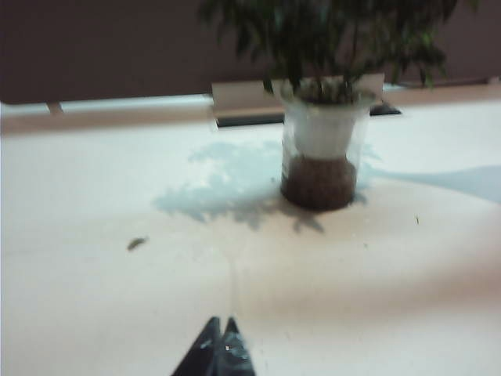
Input: Along the gripper's pointing direction, would the potted plant lie beyond a 40 centimeters advance? Format: JSON
Output: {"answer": false}
Input: gripper to the potted plant: go left or go right? Format: JSON
Output: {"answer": "right"}
